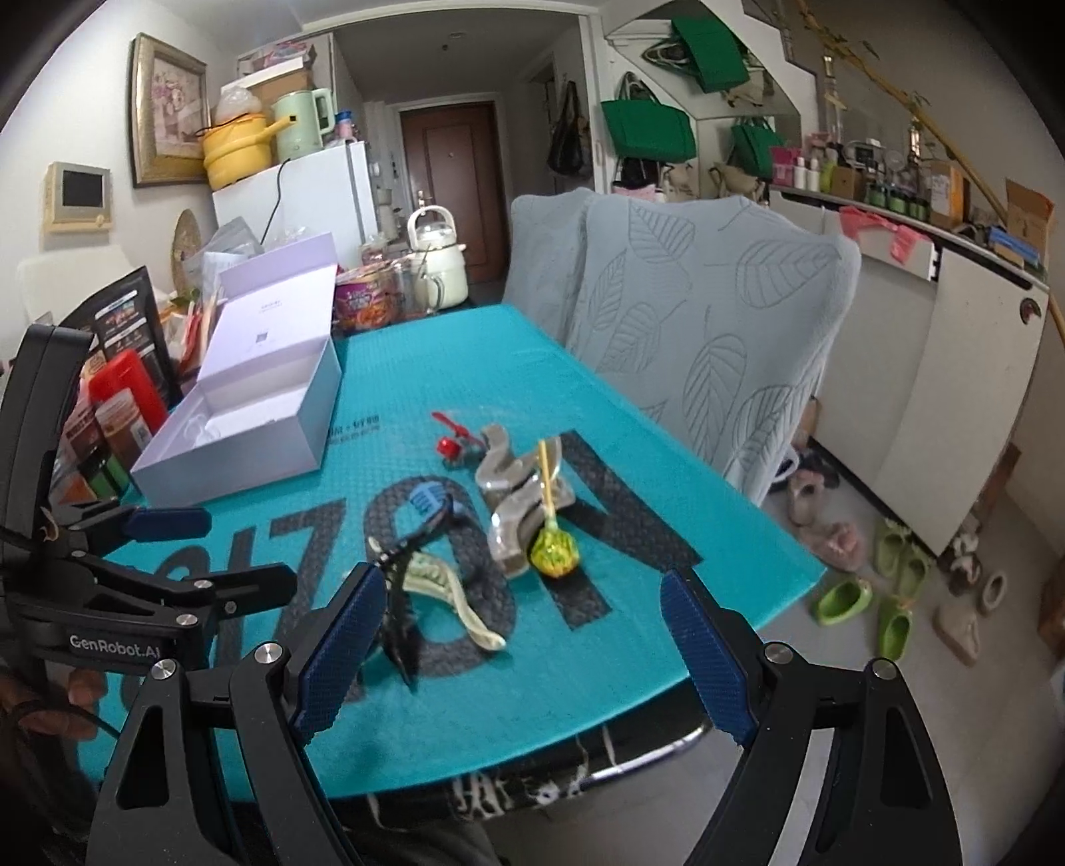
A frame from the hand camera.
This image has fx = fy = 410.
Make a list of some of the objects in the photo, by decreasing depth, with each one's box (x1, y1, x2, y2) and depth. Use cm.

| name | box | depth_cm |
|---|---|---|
| green handbag | [730, 118, 785, 179] | 146.0 |
| green handbag | [601, 73, 697, 163] | 137.4 |
| gray covered chair | [503, 187, 597, 343] | 88.2 |
| green clog | [813, 576, 873, 626] | 83.9 |
| white electric kettle | [407, 205, 469, 312] | 60.7 |
| white cardboard box | [132, 234, 341, 507] | 45.7 |
| gray covered chair | [564, 195, 861, 503] | 40.4 |
| yellow lollipop | [529, 440, 580, 578] | 22.0 |
| black hair clip | [374, 494, 469, 689] | 20.6 |

